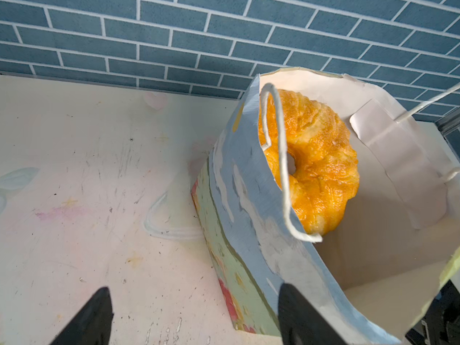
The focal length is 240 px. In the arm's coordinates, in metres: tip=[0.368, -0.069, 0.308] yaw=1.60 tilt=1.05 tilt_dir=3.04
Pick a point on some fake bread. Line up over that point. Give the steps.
Fake bread: pixel (320, 162)
Going straight down, the gripper lands at: (143, 317)
Error right in the picture ≈ 0.134 m
Error up in the picture ≈ 0.105 m
Picture right, in the arm's axes = (cos(yaw), sin(yaw)) = (cos(1.60), sin(1.60)) = (-0.029, 1.000)
Picture up, in the arm's axes = (-sin(yaw), cos(yaw)) = (-1.000, -0.029)
Move = error right · picture right + error up · picture up = 0.134 · (-0.029, 1.000) + 0.105 · (-1.000, -0.029) = (-0.109, 0.131) m
Goal = tip + move = (0.368, -0.069) + (-0.109, 0.131) = (0.259, 0.062) m
Length of the move = √((-0.109)² + 0.131²) = 0.170 m
Already lined up (within 0.02 m)? 0.170 ≥ 0.02, so no
